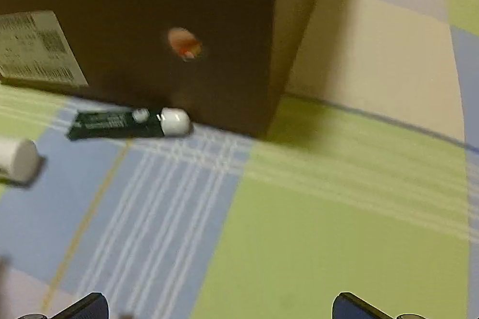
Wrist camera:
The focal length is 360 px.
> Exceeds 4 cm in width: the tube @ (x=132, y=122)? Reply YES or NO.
NO.
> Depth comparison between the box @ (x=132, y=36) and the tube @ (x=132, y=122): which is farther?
It would be the tube.
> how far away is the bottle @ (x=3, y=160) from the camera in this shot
About 188 mm from the camera.
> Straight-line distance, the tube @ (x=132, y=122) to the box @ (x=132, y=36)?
My estimate is 56 mm.
